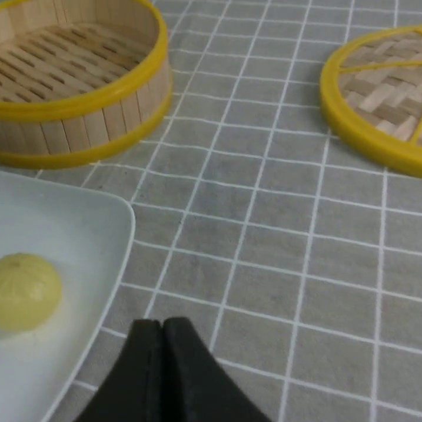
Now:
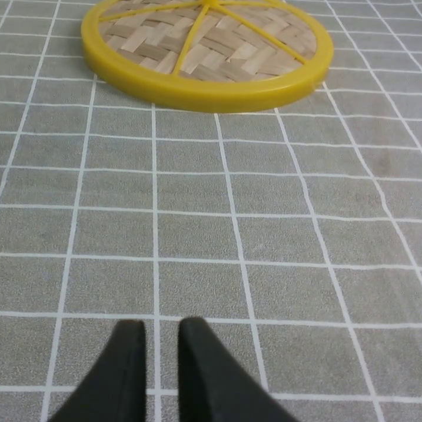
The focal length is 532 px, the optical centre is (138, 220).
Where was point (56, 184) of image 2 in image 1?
[286, 247]
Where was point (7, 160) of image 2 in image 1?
[245, 217]
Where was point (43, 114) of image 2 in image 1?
[277, 170]
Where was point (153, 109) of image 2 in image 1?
[385, 174]
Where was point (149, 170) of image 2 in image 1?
[376, 245]
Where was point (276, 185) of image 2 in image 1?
out of view
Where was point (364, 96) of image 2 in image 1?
out of view
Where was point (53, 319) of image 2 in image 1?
[281, 381]
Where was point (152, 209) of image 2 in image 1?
[376, 288]
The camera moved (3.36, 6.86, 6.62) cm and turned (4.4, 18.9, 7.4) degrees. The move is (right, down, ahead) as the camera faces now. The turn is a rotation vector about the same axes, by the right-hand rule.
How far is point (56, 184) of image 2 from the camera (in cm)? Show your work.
In image 1: (286, 247)
Lens distortion: small
Corrected for the turn = (286, 247) rotated by (-4.4, -18.9, -7.4) degrees = (112, 279)
Disparity in y = 279 − 184 = 95 px
Pixels from centre = 279 − 220 = 59 px
Depth = (focal length × move down − pixels from centre × move ahead) ÷ disparity = (532 × 6.86 − 59 × 6.62) ÷ 95 = (3649.52 − 390.58) ÷ 95 = 3258.94 ÷ 95 = 34.3 cm
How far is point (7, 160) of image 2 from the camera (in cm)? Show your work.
In image 1: (245, 217)
Lens distortion: small
Corrected for the turn = (245, 217) rotated by (-4.4, -18.9, -7.4) degrees = (70, 256)
Disparity in y = 256 − 160 = 96 px
Pixels from centre = 256 − 220 = 36 px
Depth = (focal length × move down − pixels from centre × move ahead) ÷ disparity = (532 × 6.86 − 36 × 6.62) ÷ 96 = (3649.52 − 238.32) ÷ 96 = 3411.2 ÷ 96 = 35.5 cm
